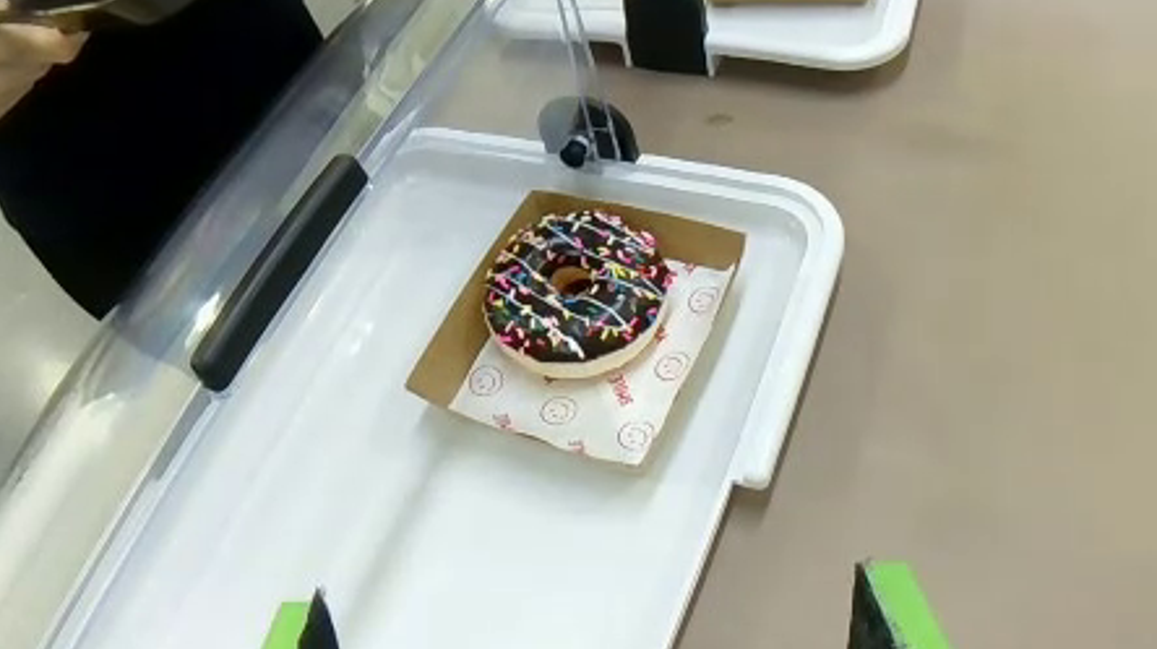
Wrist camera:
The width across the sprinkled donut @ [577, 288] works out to 89 millimetres.
